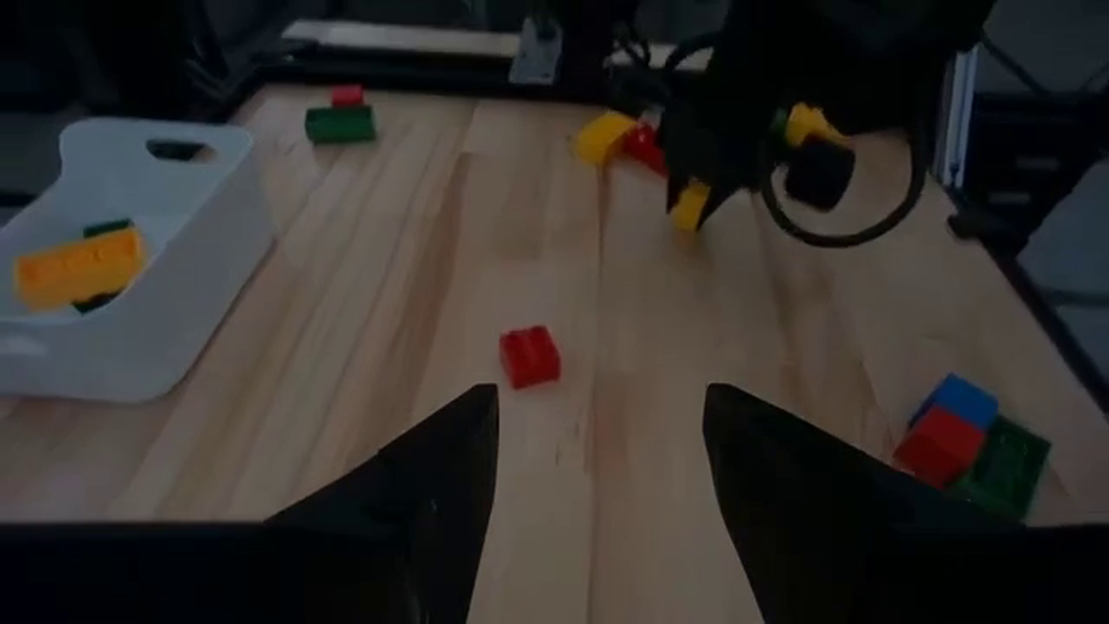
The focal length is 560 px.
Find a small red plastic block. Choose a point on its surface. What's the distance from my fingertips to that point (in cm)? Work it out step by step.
Where the fingertips would meet: at (610, 414), depth ≈ 11.0 cm
Small red plastic block: at (529, 352), depth ≈ 35.6 cm
Forward = object depth - fingertip depth = 35.6 - 11.0 = 24.6 cm
Right of the fingertips ≈ -2.8 cm
Down from the fingertips ≈ 0.4 cm
Distance = √(forward² + right² + down²) = √(24.6² + (-2.8)² + 0.4²) = 24.8 cm
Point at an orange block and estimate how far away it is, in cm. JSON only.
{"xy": [90, 267], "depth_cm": 33.8}
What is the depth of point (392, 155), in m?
0.545
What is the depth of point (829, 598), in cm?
6.7
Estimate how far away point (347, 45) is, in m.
0.690
